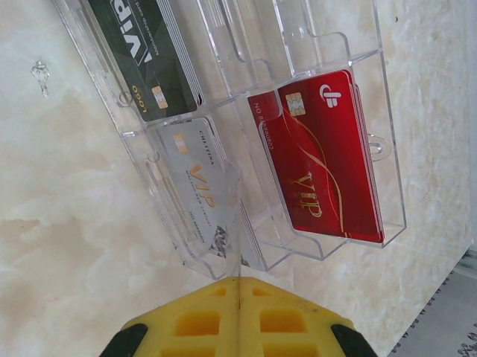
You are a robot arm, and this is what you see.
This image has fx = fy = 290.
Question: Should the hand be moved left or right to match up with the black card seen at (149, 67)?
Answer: Left

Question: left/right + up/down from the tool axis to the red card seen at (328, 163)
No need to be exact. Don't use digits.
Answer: Four centimetres to the right and two centimetres up

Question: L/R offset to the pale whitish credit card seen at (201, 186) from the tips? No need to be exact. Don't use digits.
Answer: Two centimetres to the left

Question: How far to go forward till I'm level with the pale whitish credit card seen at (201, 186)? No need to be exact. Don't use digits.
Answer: Eight centimetres

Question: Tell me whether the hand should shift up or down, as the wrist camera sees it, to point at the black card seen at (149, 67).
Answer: Up

